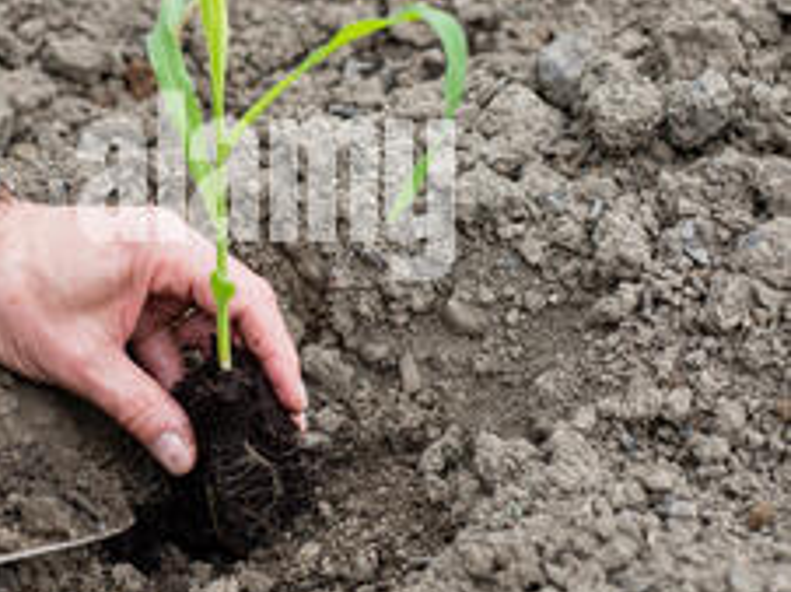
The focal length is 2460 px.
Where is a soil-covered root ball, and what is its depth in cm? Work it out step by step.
Pixel: (232, 464)
Edges: (222, 551), (250, 355)
Size in pixels = sqrt((250 - 222)**2 + (551 - 355)**2) = 198 px
Physical size ~ 8.1 cm
Distance from the camera = focal length * physical size / size in pixels = 2460 * 8.1 / 198 = 100.6 cm
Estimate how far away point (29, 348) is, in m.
1.012
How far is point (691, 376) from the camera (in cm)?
101.6
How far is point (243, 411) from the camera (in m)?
1.004
